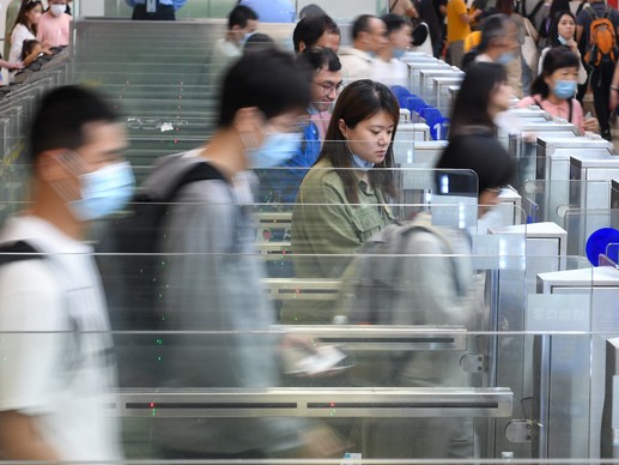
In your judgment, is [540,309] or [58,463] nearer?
[58,463]

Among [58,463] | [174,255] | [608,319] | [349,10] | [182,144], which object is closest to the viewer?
[58,463]

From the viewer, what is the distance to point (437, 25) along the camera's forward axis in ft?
123

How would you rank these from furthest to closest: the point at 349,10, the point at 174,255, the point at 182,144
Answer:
1. the point at 349,10
2. the point at 182,144
3. the point at 174,255

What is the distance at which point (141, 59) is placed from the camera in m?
18.5

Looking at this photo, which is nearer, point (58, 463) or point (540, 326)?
point (58, 463)

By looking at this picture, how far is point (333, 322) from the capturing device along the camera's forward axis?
21.7ft

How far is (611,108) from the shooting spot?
83.2ft

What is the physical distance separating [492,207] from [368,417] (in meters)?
3.40

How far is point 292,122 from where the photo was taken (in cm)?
640

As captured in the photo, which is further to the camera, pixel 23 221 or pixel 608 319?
pixel 608 319

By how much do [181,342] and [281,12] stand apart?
15118 millimetres

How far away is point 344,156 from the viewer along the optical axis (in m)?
8.54

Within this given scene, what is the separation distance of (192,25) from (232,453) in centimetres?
1691

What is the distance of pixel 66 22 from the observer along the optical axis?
2724 cm

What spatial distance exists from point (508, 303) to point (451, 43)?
91.4 ft

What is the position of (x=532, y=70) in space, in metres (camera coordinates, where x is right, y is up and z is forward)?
(1.93, 1.41, 24.22)

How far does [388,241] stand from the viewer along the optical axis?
7.23m

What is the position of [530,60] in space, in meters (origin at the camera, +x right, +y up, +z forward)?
(1.90, 1.48, 24.04)

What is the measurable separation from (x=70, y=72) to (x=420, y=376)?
11748mm

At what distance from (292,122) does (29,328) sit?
2.18 meters

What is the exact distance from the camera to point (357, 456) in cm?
531

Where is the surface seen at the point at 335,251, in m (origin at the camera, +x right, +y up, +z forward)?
(0.07, -0.05, 7.62)
